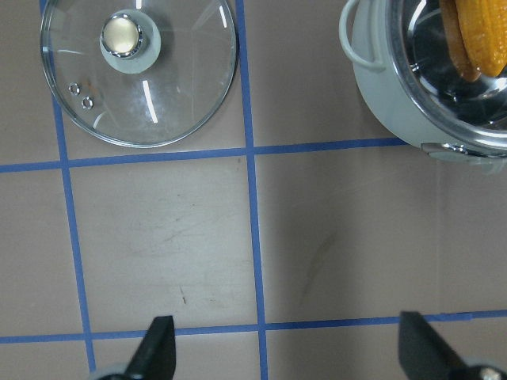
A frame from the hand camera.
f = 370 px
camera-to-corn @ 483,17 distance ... 355 mm.
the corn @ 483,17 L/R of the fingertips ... Right.
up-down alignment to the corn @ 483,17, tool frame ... Up: 205 mm.
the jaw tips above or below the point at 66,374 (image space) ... Above.
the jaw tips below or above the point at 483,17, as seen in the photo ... Below.
